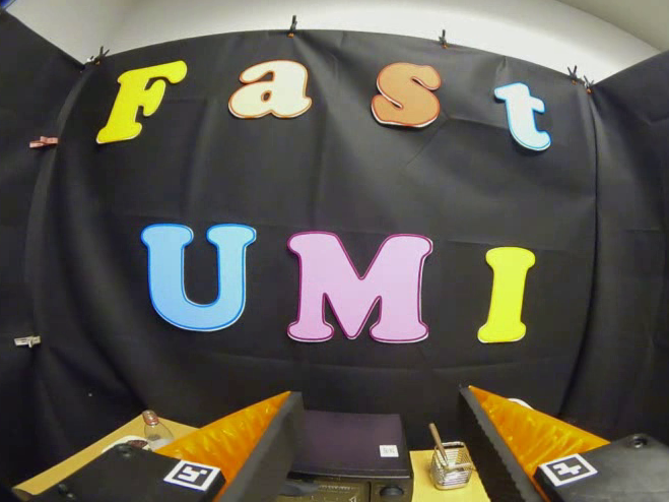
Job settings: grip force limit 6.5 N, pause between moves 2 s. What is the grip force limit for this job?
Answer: 6.5 N
How far away from the viewer does the point near (346,476) sit? Answer in a sentence.
Answer: Along the camera's viewing axis, the point near (346,476) is 39.4 centimetres out.
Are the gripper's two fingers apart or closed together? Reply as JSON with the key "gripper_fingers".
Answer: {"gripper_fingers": "apart"}
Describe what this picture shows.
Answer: Between two black and orange gripper fingers, a table holds a dark boxy appliance and a small wire basket, in front of a black cloth with colourful letters spelling "Fast UMI".
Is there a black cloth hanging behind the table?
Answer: Yes, there is.
